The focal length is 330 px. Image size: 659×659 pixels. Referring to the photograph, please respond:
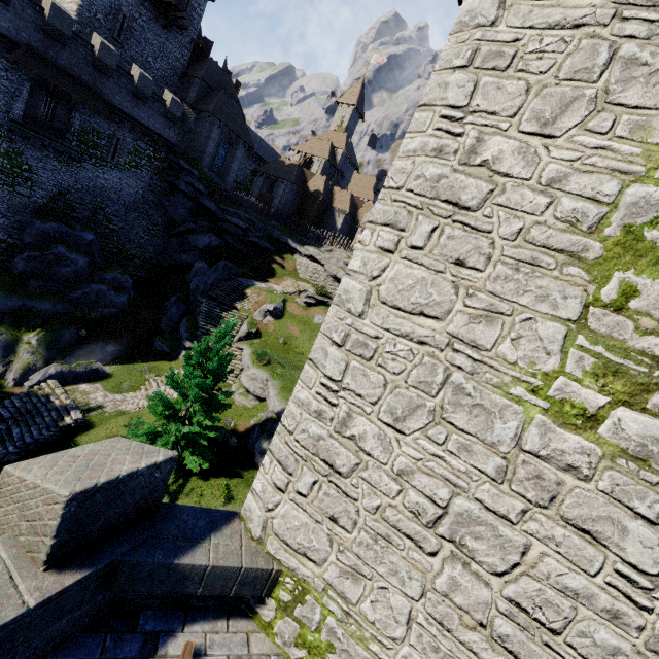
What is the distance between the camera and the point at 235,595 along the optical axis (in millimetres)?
4543

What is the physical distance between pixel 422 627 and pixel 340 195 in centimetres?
4988

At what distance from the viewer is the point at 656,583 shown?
301 cm

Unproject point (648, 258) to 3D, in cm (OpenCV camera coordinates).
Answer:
(300, -66, 310)

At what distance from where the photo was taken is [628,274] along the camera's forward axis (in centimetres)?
316

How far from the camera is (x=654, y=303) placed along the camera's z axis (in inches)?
121

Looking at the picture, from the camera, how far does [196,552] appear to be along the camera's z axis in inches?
172

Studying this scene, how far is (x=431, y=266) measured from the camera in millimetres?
3930

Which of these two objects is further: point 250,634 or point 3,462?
point 3,462

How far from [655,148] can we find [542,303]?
1.70 meters

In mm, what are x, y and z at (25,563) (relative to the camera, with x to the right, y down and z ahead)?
(-3189, 2455, 3453)

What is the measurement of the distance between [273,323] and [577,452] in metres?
27.7

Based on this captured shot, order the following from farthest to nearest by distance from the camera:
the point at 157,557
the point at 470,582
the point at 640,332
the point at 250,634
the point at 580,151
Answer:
the point at 250,634
the point at 157,557
the point at 470,582
the point at 580,151
the point at 640,332

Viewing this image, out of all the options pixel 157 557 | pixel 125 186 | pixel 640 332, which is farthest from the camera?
pixel 125 186

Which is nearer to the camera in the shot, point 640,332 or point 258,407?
point 640,332

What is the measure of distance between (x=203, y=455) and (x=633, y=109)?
16.3 meters

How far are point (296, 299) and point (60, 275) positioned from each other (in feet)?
61.8

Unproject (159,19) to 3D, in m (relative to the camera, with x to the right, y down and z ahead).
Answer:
(-16.23, -29.58, 31.39)

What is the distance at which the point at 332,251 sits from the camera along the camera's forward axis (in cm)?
3875

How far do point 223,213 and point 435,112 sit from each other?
3706 centimetres

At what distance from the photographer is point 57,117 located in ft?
80.9

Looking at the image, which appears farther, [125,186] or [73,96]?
[125,186]

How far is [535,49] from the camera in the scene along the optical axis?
3545 mm
